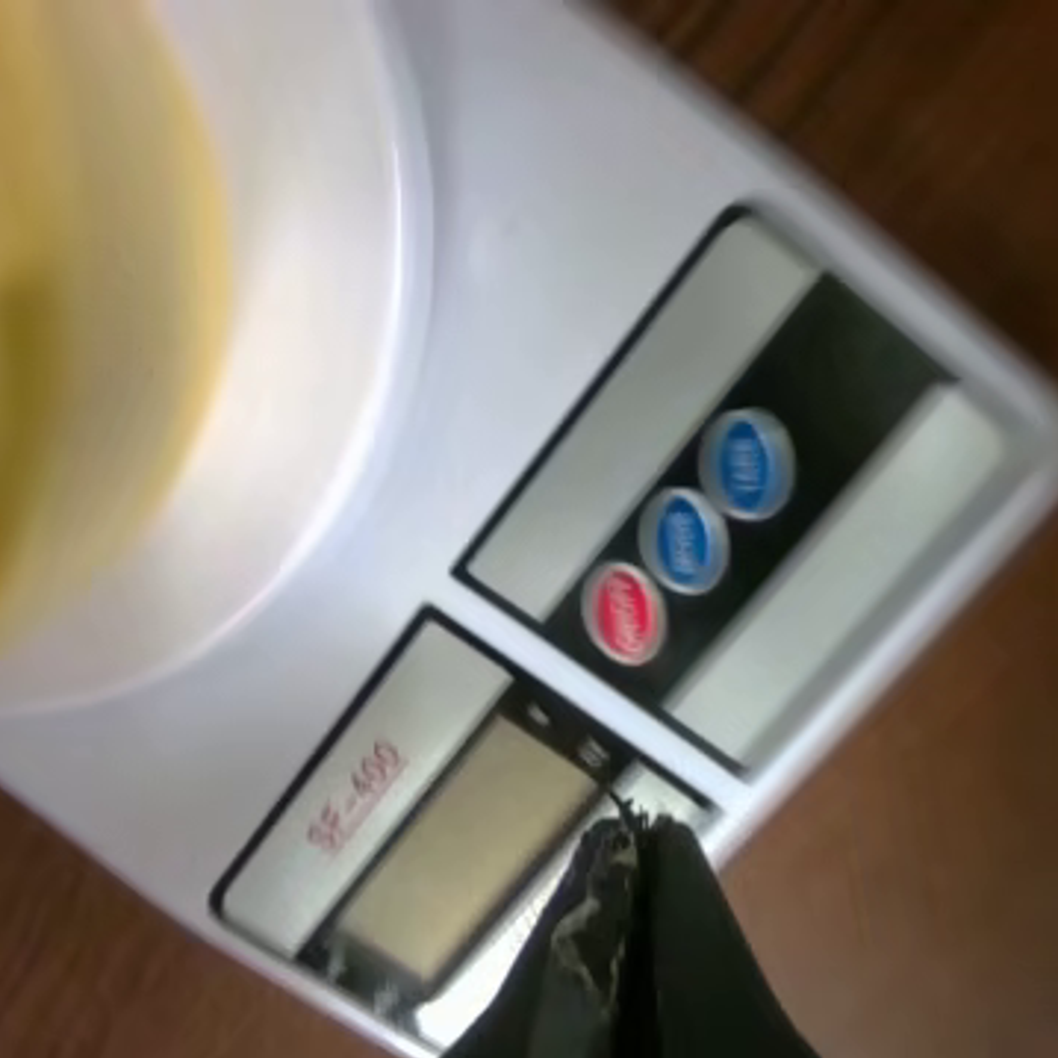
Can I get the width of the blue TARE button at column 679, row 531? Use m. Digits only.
0.012
